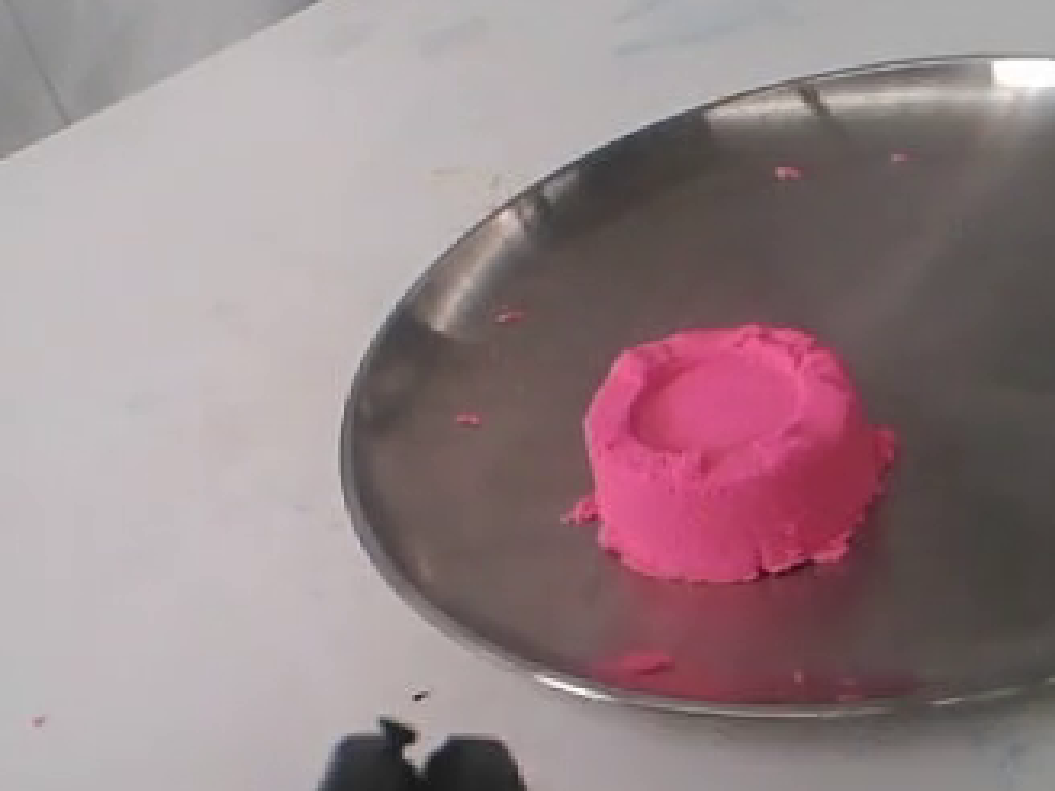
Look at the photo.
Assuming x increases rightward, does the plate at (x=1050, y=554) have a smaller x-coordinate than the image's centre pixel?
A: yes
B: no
B: no

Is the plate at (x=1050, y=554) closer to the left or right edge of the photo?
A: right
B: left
A: right

